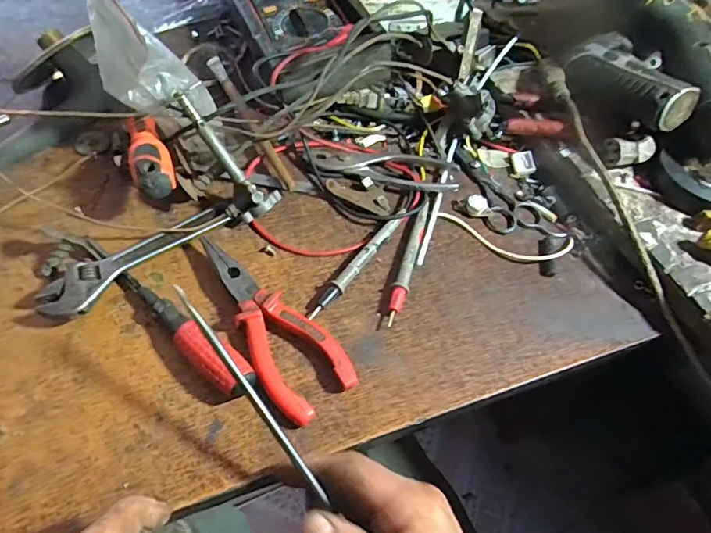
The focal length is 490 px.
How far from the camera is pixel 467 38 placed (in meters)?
0.47

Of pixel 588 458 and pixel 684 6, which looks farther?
pixel 588 458

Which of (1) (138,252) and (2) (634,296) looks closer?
(1) (138,252)

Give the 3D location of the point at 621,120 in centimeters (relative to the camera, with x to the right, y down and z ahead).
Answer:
(24.1, -13.2, 44.8)

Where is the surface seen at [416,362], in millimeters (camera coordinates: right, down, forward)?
(41, 66, 338)

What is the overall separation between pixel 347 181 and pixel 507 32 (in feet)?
0.85

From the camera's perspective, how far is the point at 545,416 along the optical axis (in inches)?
40.97

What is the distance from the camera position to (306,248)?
38.0cm

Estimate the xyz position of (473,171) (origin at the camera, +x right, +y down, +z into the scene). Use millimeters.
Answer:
(107, -86, 449)

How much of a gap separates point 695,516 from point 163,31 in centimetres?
117.1

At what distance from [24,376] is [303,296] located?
0.586ft

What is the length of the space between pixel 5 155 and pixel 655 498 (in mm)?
1163

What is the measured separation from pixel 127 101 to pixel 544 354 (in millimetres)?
351

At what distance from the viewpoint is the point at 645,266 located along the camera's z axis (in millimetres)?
382

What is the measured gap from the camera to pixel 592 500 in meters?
1.04

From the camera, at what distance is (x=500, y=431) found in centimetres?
110.5

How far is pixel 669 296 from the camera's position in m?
0.37

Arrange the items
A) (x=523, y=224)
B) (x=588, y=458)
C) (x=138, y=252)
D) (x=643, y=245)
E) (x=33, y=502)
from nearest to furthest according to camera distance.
(x=33, y=502)
(x=138, y=252)
(x=643, y=245)
(x=523, y=224)
(x=588, y=458)

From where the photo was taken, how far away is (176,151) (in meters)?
0.37

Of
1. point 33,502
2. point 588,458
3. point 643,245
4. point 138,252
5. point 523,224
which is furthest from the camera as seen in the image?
point 588,458

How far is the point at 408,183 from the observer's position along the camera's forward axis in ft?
1.37

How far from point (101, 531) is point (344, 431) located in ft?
0.46

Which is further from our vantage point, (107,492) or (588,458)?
(588,458)
